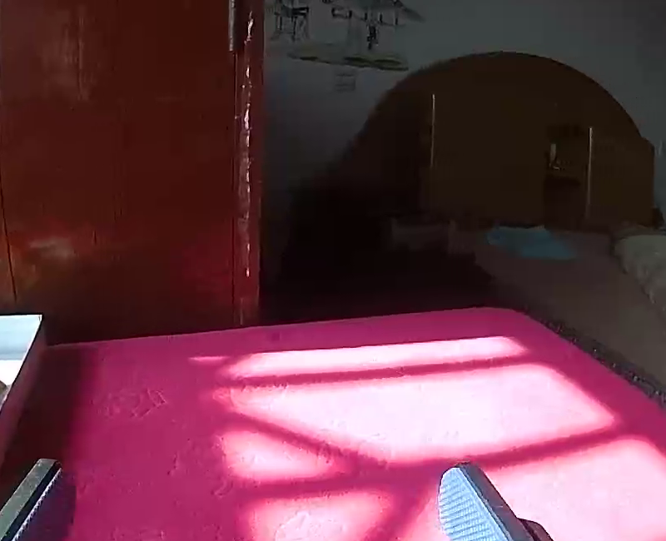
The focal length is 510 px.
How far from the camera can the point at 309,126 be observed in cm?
186.2

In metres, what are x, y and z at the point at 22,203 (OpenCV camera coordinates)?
(-0.298, -0.074, 0.433)

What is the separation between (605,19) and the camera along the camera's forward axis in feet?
7.148

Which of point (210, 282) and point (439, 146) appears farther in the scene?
point (439, 146)

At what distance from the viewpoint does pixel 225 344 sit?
20.01 inches

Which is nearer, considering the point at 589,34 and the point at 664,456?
the point at 664,456

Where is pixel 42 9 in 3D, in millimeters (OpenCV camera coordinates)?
(-259, -259, 384)

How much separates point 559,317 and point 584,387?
903 millimetres

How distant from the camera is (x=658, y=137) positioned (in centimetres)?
248.9

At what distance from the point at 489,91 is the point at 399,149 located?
476 mm

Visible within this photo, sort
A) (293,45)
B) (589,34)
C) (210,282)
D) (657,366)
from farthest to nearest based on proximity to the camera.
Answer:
(589,34) → (293,45) → (657,366) → (210,282)

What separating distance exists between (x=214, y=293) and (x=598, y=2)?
2.654m

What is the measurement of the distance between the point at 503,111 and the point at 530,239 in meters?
0.529

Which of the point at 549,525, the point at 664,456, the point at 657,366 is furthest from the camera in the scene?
the point at 657,366

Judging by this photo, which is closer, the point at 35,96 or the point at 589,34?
the point at 35,96

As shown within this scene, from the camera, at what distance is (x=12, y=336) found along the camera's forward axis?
1.458 feet

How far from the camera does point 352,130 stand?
6.285 ft

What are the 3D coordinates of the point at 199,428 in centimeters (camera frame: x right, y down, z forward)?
(-10.2, 12.1, 37.3)

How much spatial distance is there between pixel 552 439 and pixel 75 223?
479mm

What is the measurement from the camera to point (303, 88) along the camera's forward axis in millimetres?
1818

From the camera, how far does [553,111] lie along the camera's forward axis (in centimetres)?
209.6

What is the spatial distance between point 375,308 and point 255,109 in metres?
0.901

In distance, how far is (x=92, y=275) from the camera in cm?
47.9
